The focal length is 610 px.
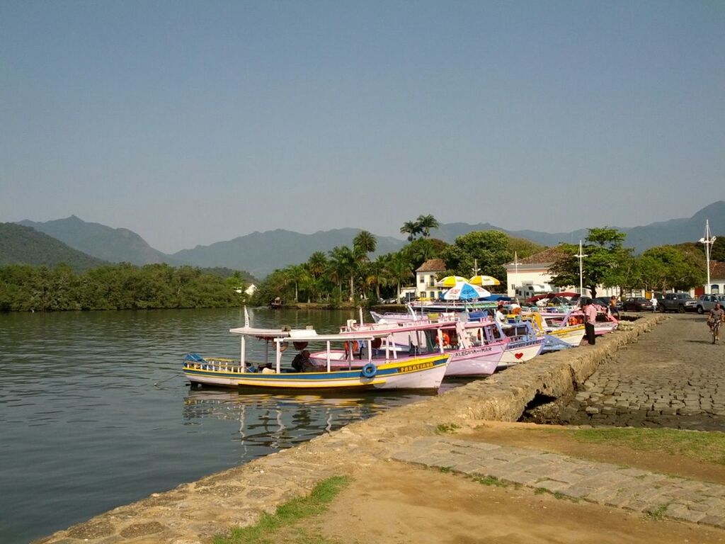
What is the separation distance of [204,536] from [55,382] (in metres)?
24.7

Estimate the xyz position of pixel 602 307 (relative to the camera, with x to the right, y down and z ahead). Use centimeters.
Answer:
(1795, 262, 4572)

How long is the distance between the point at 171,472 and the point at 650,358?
761 inches

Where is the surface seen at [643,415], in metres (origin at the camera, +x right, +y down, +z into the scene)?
(6.93, 3.54, 15.12)

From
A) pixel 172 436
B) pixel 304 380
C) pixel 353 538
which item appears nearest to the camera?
pixel 353 538

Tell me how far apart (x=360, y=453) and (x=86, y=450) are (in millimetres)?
9769

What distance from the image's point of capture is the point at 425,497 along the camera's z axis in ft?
24.3

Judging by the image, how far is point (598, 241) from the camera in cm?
6288

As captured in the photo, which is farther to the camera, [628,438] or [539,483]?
[628,438]

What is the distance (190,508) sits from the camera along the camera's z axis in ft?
22.8

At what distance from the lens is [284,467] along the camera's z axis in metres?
8.59

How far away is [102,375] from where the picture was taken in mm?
29375

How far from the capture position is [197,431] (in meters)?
17.7

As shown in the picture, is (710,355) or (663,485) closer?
(663,485)

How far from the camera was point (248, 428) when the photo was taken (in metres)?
17.8

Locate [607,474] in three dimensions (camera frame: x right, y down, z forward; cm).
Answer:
(321, 265, 803)

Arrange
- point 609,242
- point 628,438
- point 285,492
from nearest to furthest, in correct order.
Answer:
point 285,492
point 628,438
point 609,242

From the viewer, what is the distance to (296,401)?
21.9 meters

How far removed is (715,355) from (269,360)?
22268 millimetres

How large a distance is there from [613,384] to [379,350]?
10.9 metres

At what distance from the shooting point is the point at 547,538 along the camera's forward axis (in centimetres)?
620

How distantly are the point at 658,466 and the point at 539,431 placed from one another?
8.61 feet

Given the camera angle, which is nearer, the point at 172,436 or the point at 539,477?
the point at 539,477
